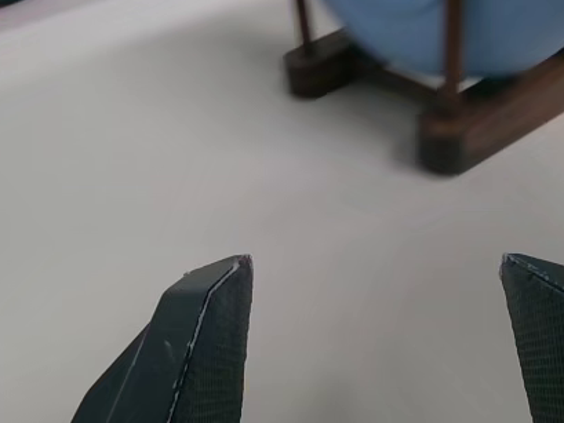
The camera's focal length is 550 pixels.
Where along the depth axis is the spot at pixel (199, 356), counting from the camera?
I'd say 7 cm.
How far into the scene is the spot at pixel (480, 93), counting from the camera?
Around 22 cm.
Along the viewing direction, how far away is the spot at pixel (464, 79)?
It's roughly 21 cm from the lens.
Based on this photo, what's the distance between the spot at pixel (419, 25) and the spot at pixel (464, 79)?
roughly 3 cm
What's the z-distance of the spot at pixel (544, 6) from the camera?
Maybe 18 cm.
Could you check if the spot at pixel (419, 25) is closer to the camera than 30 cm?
yes
